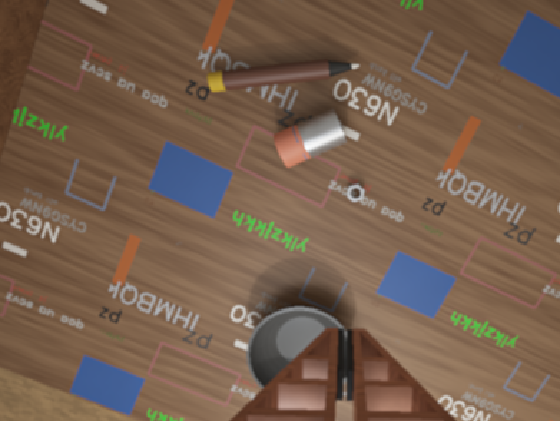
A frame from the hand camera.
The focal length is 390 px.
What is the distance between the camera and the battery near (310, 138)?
Roughly 13.9 inches.
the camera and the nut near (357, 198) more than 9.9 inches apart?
Yes.
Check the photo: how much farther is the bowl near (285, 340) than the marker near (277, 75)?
Roughly 2.4 inches.
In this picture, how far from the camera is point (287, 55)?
Roughly 14.8 inches.
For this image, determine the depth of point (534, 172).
Roughly 14.0 inches.
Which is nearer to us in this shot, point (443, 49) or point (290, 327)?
Point (443, 49).
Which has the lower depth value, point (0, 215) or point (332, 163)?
Point (332, 163).
